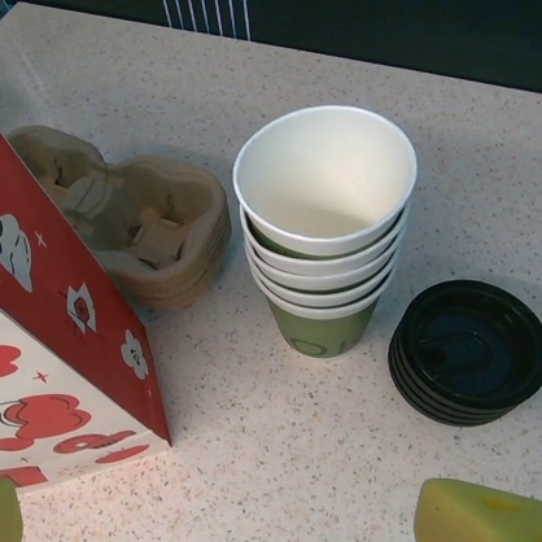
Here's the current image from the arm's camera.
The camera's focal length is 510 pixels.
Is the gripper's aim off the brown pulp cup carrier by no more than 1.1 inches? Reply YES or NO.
NO
